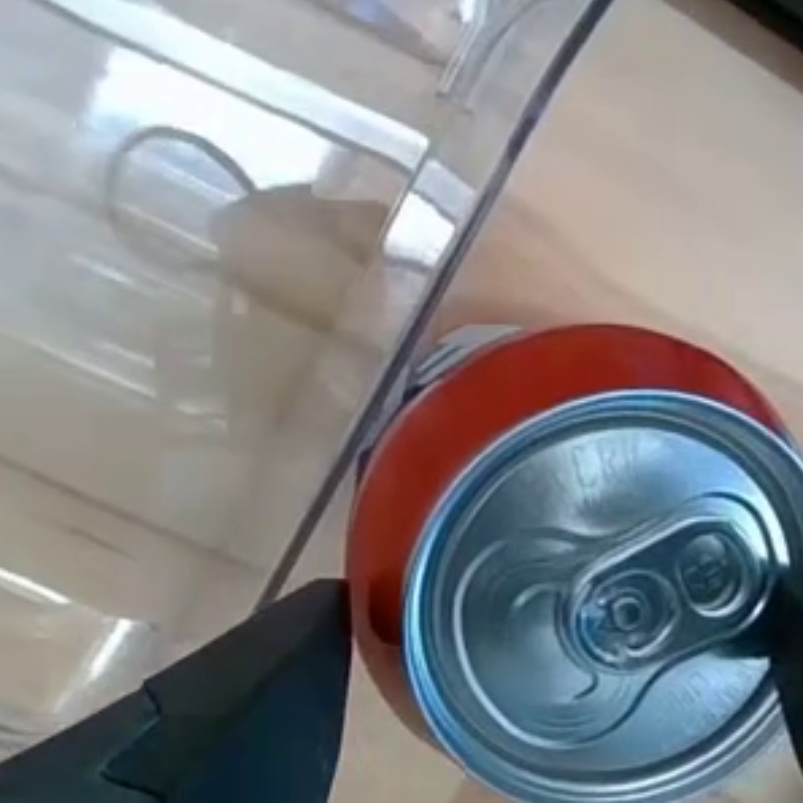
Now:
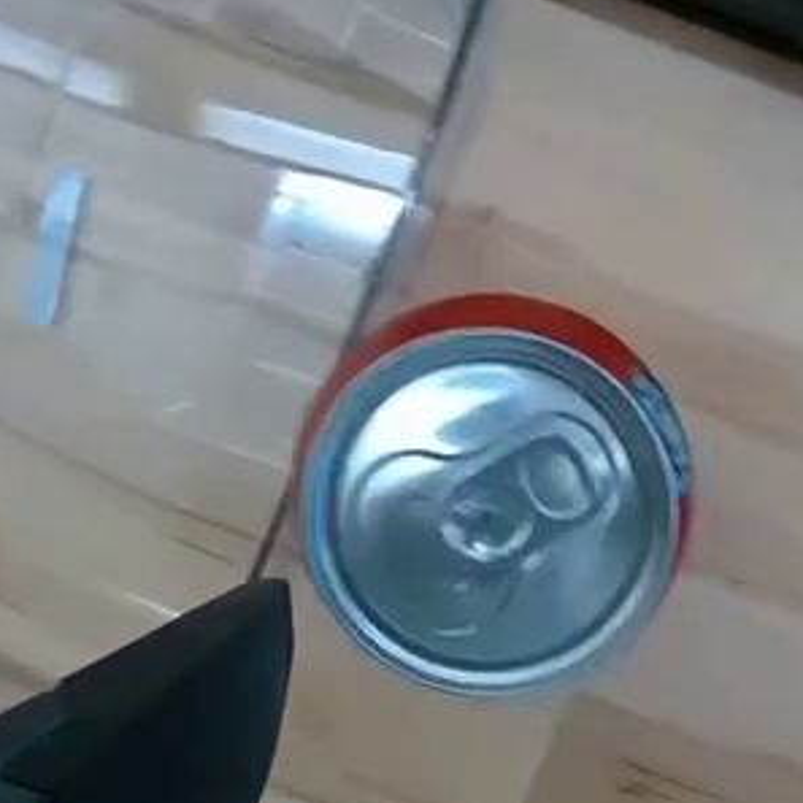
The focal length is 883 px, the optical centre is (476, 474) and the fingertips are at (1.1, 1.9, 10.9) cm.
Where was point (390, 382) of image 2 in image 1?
[526, 440]
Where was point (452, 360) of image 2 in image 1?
[603, 420]
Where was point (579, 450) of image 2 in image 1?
[741, 539]
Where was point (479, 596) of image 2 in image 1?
[604, 701]
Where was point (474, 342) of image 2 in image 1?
[636, 401]
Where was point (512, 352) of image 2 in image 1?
[677, 416]
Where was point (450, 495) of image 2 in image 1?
[587, 584]
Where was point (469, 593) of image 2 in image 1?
[592, 698]
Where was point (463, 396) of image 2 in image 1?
[614, 466]
